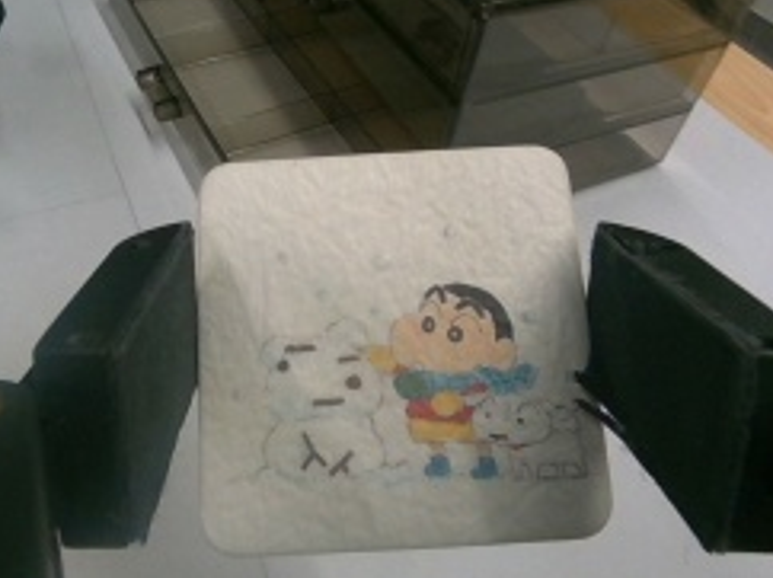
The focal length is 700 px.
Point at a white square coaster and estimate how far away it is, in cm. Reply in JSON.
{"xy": [400, 435], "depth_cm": 8.2}
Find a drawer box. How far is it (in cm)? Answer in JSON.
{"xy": [432, 1], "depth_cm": 22.7}
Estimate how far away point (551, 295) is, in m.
0.086
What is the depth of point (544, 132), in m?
0.260
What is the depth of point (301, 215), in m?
0.089
